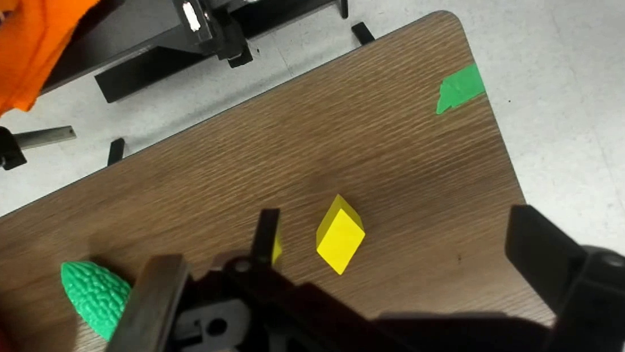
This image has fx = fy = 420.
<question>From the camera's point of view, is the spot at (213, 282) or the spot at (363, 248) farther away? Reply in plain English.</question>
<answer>Measured from the camera, the farther of the spot at (363, 248) and the spot at (213, 282) is the spot at (363, 248).</answer>
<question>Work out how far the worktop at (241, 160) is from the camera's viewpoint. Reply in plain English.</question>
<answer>The depth of the worktop at (241, 160) is 0.351 meters.</answer>
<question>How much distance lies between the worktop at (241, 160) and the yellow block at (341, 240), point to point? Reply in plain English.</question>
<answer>The direct distance between the worktop at (241, 160) and the yellow block at (341, 240) works out to 0.107 meters.</answer>
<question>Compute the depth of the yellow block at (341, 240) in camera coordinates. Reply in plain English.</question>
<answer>As far as I can tell, the yellow block at (341, 240) is 0.323 meters from the camera.</answer>
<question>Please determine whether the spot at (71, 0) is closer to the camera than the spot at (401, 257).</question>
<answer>Yep</answer>
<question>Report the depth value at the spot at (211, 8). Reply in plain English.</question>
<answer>The range from the camera to the spot at (211, 8) is 0.324 meters.</answer>
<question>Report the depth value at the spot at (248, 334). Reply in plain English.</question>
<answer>The z-distance from the camera to the spot at (248, 334) is 0.116 meters.</answer>
